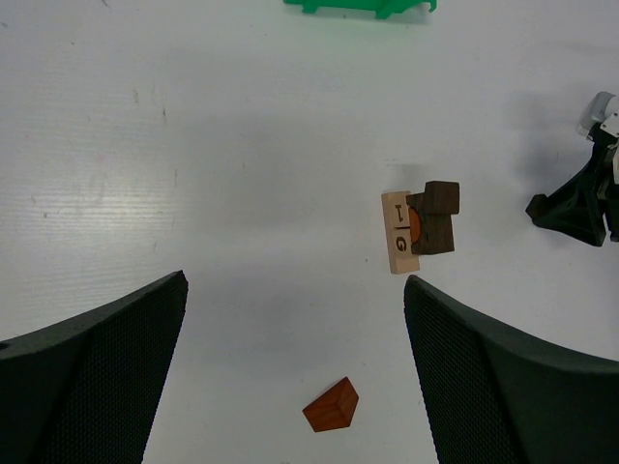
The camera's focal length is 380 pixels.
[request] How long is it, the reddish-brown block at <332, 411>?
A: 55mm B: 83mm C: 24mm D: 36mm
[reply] A: 55mm
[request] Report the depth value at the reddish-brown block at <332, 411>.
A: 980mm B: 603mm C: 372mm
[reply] C: 372mm
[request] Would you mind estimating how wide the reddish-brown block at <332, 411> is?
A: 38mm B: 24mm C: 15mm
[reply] A: 38mm
